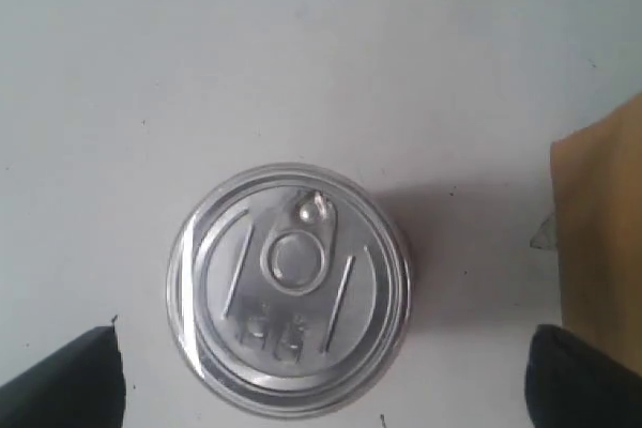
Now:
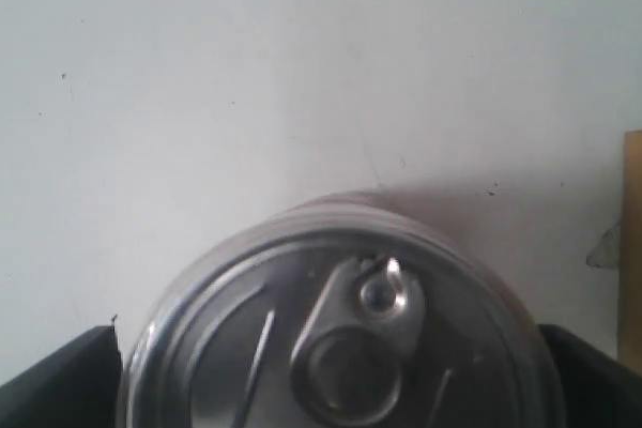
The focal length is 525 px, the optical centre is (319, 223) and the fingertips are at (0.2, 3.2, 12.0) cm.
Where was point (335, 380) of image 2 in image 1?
[288, 263]
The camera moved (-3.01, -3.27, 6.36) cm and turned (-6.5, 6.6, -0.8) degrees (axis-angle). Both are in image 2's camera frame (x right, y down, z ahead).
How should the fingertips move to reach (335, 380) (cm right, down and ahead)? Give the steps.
Match in image 1: (288, 263)
Lens distortion: small
Corrected for the turn = (288, 263) rotated by (6.5, -6.6, 0.8) degrees = (227, 203)
Shift in y = 203 − 380 = -177 px
Pixels from centre = 203 − 223 = -20 px
Depth = (focal length × move down − pixels from centre × move ahead) ÷ shift = (525 × (-3.27) − (-20) × 6.36) ÷ (-177) = (-1716.75 − (-127.2)) ÷ (-177) = -1589.55 ÷ (-177) = 9.0 cm
Right of the camera = (x − centre x) × depth ÷ focal length = (335 − 319) × 9.0 ÷ 525 = 0.3 cm
Down from the camera = (y − centre y) × depth ÷ focal length = (380 − 223) × 9.0 ÷ 525 = 2.7 cm
From the fingertips = (right, down, depth) − fingertips = (0.3, 2.7, 9.0) − (0.2, 3.2, 12.0) = (0.1, -0.5, -3.0) cm
Is that point where the fingertips would close? maybe
